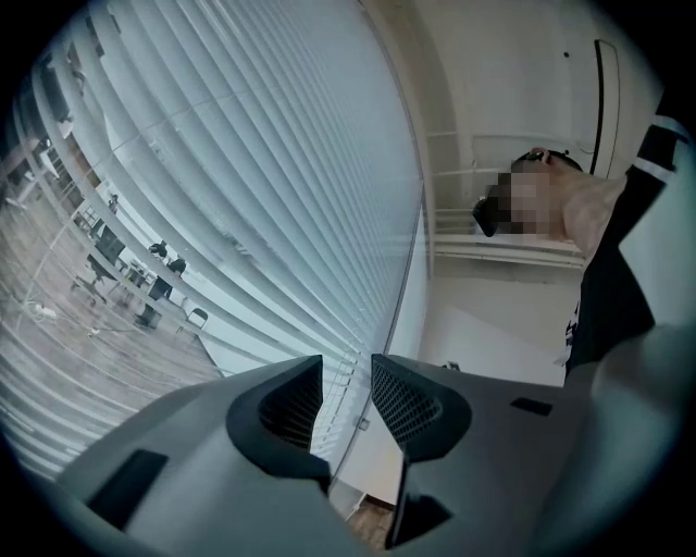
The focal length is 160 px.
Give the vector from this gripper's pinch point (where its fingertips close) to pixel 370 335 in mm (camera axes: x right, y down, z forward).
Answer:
(47, 90, 269)

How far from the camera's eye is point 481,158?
115.9 cm

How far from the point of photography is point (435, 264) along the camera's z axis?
6.631 feet

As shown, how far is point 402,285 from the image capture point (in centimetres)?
52.3

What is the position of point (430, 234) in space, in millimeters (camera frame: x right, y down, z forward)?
(710, -359, 1302)

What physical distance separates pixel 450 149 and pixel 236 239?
2026 mm

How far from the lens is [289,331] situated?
0.194 m

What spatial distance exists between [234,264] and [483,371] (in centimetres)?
194.6

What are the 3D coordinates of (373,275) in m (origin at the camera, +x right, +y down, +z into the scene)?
(0.060, -0.001, 0.374)

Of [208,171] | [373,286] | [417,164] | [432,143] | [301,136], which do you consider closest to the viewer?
[208,171]

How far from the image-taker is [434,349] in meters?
1.443

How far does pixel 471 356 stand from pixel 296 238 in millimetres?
1857

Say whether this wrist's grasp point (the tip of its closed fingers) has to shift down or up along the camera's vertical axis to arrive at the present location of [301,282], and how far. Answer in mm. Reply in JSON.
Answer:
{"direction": "up", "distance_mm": 46}

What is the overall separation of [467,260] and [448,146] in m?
1.397

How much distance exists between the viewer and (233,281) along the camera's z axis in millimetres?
134

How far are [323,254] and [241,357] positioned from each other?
6.50 inches

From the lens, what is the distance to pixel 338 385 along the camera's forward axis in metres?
0.287

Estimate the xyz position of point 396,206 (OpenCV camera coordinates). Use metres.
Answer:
(0.154, -0.221, 0.483)

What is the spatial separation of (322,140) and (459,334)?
1888 mm

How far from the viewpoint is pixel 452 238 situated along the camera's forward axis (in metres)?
1.597

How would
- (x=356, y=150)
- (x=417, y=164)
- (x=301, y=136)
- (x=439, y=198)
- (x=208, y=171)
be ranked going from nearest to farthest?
1. (x=208, y=171)
2. (x=301, y=136)
3. (x=356, y=150)
4. (x=417, y=164)
5. (x=439, y=198)

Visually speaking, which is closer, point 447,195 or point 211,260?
point 211,260

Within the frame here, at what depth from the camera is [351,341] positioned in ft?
1.042

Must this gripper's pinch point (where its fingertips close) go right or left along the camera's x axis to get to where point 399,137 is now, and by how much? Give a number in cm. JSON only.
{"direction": "right", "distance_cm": 19.6}

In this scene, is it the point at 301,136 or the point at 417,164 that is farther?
the point at 417,164

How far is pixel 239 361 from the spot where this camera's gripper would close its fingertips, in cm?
12.8
